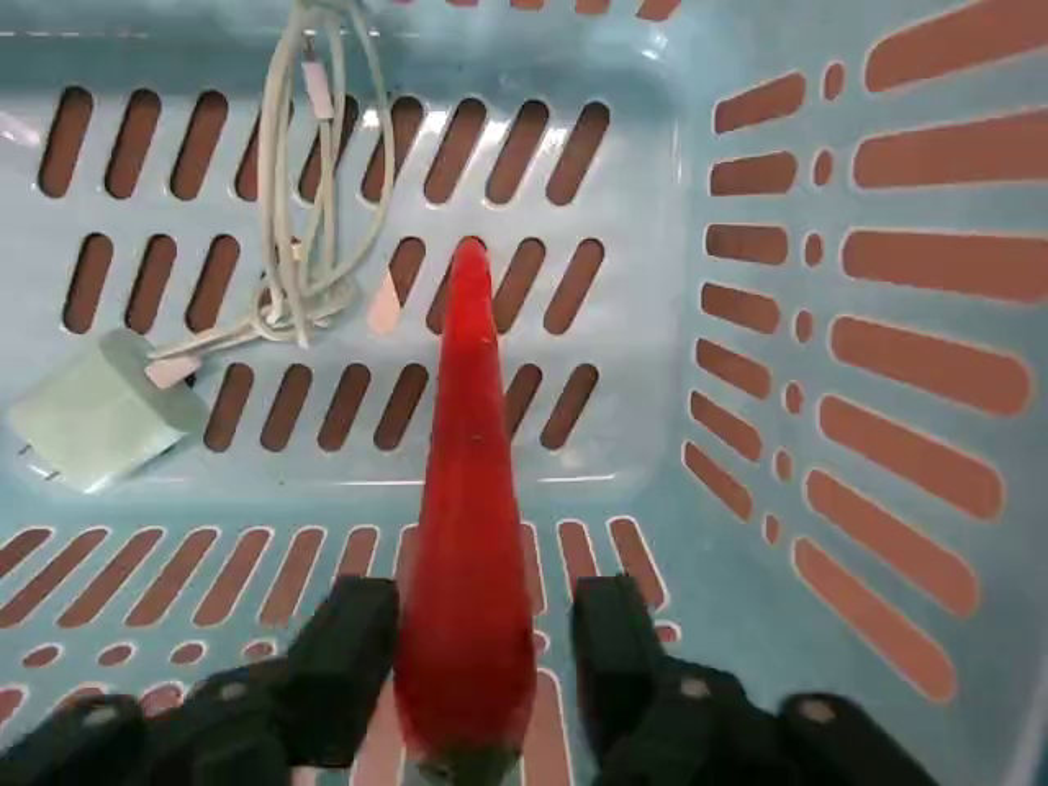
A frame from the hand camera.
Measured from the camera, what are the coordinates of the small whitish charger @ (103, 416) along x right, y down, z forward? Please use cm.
[-14.4, 0.6, 21.3]
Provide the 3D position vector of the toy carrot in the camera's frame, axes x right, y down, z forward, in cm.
[-1.2, 5.0, 11.4]
